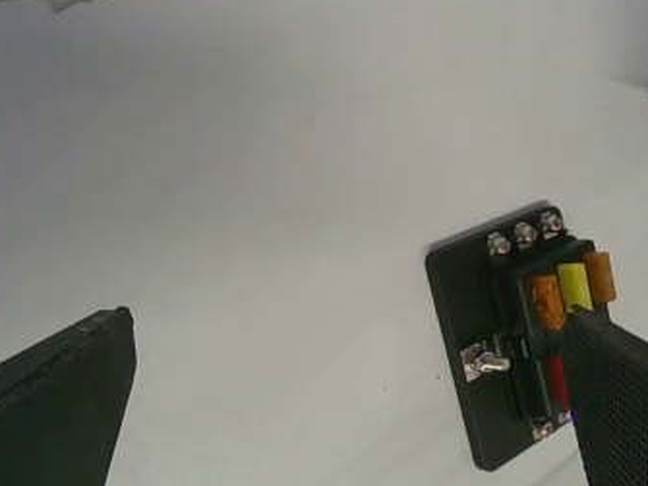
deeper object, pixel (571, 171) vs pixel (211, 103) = pixel (571, 171)
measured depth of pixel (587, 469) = 135 mm
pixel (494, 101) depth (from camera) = 287 mm
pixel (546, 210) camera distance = 293 mm
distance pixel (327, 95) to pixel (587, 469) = 151 mm
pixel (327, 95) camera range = 248 mm
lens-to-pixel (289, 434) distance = 238 mm
